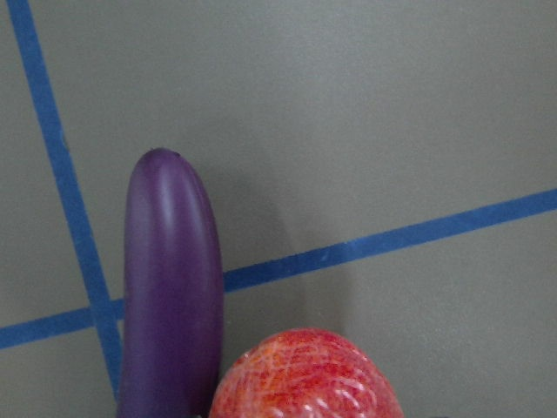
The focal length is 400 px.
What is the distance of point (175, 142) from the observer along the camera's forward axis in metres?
0.191

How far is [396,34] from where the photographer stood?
19.3 cm

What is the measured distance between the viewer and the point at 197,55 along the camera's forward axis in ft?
0.627

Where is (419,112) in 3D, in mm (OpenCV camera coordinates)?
(68, -46, 194)

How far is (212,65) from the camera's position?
0.628 feet

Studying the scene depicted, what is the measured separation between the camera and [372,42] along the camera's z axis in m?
0.193

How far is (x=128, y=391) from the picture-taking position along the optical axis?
15.8 cm

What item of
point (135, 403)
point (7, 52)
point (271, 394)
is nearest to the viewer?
point (271, 394)

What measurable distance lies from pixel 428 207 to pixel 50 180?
181 mm

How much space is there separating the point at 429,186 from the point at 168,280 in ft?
0.419

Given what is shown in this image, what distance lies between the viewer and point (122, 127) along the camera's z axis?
19.1cm

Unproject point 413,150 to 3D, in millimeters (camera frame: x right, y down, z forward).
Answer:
(65, -28, 194)

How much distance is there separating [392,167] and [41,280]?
0.176 m

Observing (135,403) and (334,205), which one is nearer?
(135,403)

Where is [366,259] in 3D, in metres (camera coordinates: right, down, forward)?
(0.042, 0.025, 0.193)

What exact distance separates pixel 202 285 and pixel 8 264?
10.2cm

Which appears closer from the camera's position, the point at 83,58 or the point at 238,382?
the point at 238,382

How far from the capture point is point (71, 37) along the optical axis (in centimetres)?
19.0

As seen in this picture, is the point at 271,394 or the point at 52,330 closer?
the point at 271,394

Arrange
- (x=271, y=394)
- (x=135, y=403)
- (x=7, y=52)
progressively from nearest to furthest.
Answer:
(x=271, y=394) < (x=135, y=403) < (x=7, y=52)

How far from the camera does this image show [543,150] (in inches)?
7.68

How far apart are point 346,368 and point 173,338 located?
0.217 feet

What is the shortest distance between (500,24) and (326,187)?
116mm
